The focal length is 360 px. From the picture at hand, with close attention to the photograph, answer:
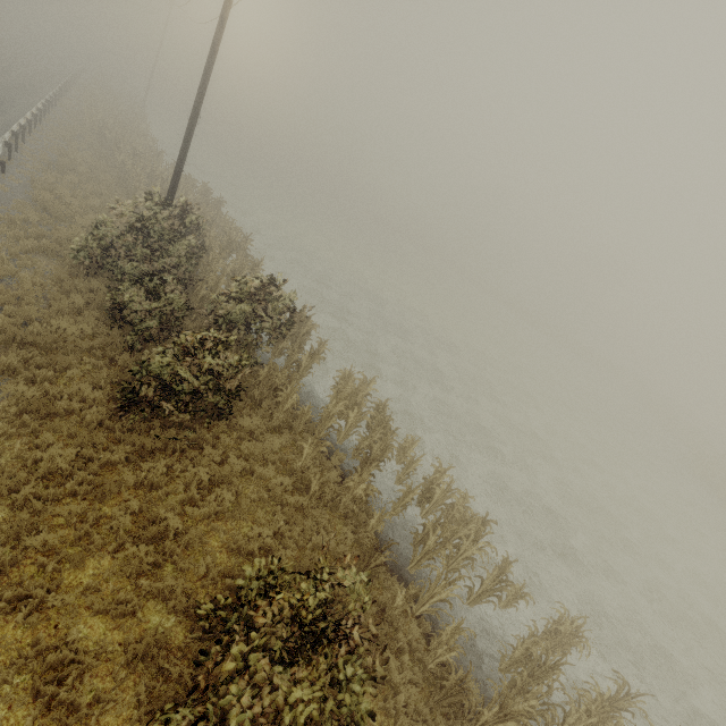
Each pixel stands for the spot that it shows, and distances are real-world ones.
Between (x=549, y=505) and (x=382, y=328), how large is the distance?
1395cm

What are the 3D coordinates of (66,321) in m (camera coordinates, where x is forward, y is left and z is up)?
(10.53, 8.61, 1.20)

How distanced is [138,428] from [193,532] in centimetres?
311

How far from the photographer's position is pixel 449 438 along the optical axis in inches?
662

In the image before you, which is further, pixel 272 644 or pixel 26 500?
pixel 26 500

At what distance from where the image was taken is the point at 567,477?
1969 centimetres

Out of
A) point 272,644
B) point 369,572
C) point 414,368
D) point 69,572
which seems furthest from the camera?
point 414,368

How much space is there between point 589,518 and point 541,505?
317 centimetres

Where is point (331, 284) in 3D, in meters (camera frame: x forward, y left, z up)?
(27.22, 2.34, 5.91)

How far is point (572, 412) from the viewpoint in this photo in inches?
1207

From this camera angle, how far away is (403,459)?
11.6m

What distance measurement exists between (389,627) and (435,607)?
5.76 feet

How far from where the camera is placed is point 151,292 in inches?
432

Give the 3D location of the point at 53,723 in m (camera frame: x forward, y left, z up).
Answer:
(4.79, 4.08, -4.75)

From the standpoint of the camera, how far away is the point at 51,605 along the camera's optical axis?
18.6 feet

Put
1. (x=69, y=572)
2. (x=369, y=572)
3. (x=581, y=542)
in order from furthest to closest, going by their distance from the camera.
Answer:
(x=581, y=542)
(x=69, y=572)
(x=369, y=572)

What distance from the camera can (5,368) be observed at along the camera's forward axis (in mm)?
8305

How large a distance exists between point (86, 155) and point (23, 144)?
2758 millimetres

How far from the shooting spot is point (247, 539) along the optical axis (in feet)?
26.6

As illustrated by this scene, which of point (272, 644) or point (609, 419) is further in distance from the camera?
point (609, 419)

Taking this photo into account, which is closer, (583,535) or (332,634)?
(332,634)
